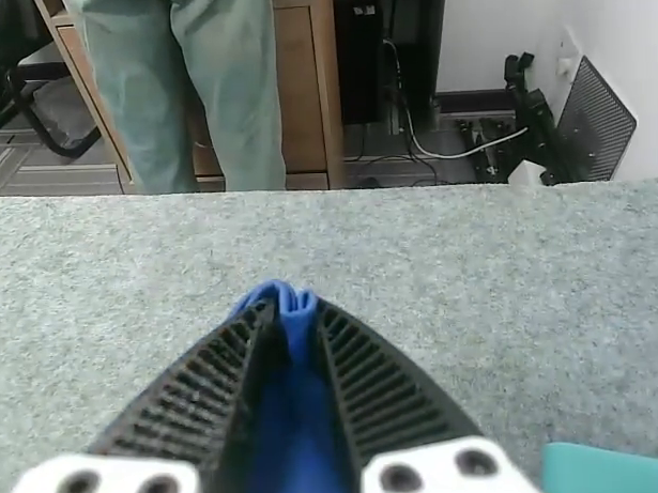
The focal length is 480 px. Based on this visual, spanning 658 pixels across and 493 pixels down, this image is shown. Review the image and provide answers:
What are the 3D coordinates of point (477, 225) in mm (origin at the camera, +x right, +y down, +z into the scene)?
(92, -13, 301)

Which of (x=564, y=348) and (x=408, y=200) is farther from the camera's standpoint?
(x=408, y=200)

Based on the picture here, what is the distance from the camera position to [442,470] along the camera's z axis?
7.6 cm

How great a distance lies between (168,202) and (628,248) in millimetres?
295

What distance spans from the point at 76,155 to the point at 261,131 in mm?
971

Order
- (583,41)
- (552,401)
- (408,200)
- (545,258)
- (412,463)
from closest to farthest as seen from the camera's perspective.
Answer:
1. (412,463)
2. (552,401)
3. (545,258)
4. (408,200)
5. (583,41)

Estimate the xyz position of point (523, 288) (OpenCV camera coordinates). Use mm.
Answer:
(106, 23, 266)

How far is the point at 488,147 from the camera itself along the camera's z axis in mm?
1319

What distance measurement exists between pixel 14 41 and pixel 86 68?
57.9 cm

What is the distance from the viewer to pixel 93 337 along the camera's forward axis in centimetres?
27.7

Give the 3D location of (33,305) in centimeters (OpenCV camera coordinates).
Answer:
(-18.1, 3.6, 29.8)

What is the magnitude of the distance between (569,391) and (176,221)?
0.256 m

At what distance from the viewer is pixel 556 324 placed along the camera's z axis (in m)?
0.249

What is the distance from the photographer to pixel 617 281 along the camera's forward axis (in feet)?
0.863

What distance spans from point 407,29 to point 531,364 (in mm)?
1277

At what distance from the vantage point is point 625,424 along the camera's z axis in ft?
0.700

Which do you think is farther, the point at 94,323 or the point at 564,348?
the point at 94,323

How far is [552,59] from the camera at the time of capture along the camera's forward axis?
49.31 inches

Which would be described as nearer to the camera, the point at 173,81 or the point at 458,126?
the point at 173,81

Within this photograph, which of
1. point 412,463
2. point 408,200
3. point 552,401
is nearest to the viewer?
point 412,463

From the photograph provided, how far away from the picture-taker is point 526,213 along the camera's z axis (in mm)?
302

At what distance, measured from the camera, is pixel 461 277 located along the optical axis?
10.86 inches

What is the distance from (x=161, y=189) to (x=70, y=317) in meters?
0.676
